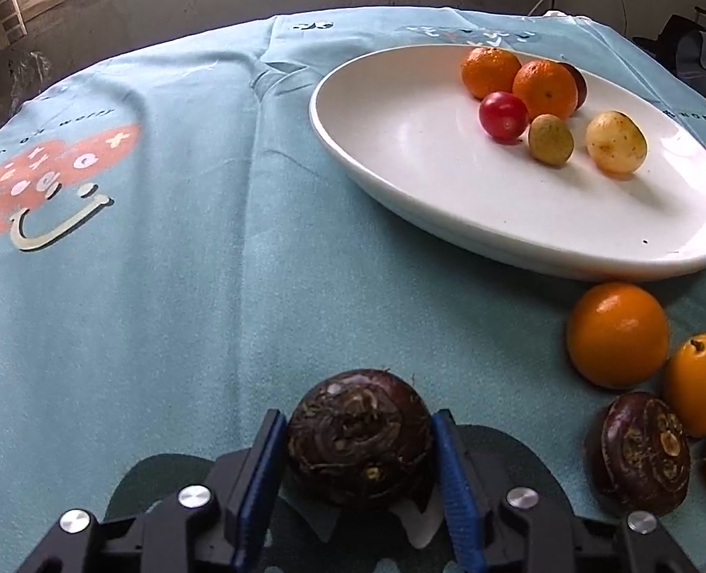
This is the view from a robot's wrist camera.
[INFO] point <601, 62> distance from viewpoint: 33.7 cm
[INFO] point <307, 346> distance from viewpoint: 14.2 cm
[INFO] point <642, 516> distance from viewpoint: 5.9 cm
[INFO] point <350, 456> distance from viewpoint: 10.0 cm
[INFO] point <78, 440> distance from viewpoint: 11.4 cm
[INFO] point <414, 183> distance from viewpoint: 19.5 cm
